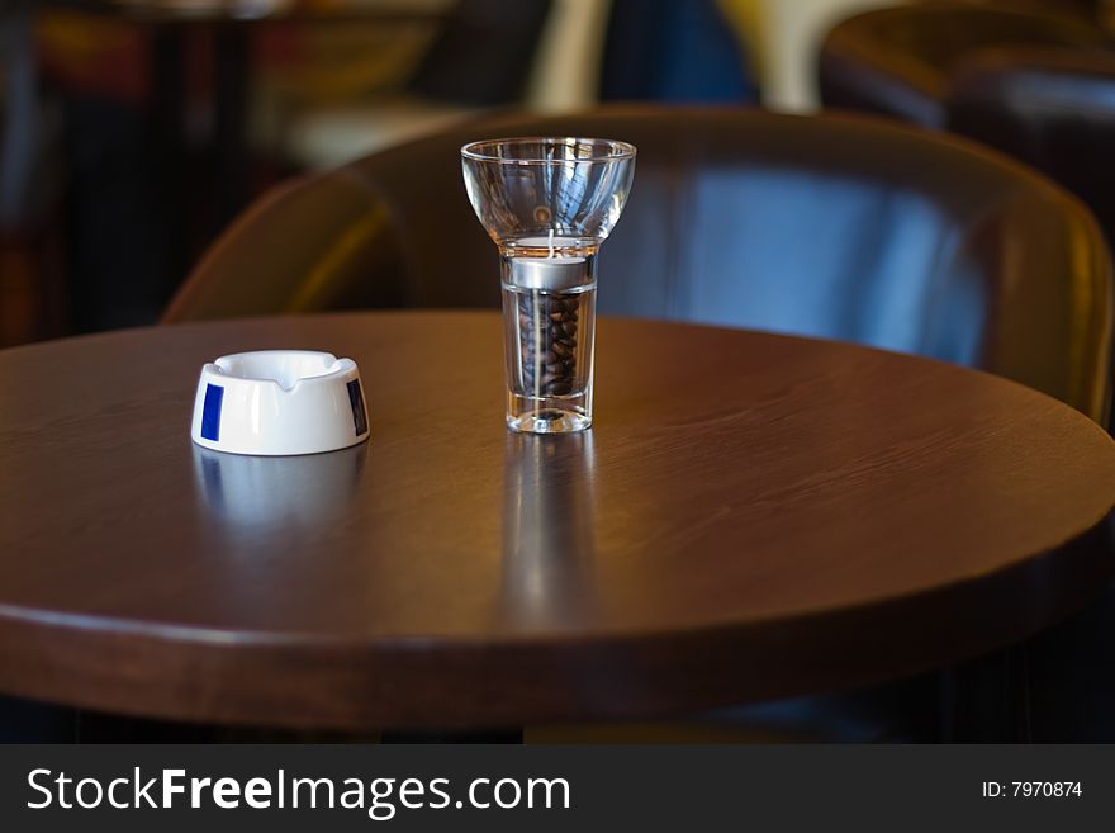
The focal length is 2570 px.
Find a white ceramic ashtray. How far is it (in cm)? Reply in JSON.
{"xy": [279, 403], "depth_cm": 127.3}
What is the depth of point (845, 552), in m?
1.144
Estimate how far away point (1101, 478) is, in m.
1.249
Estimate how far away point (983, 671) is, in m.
1.540
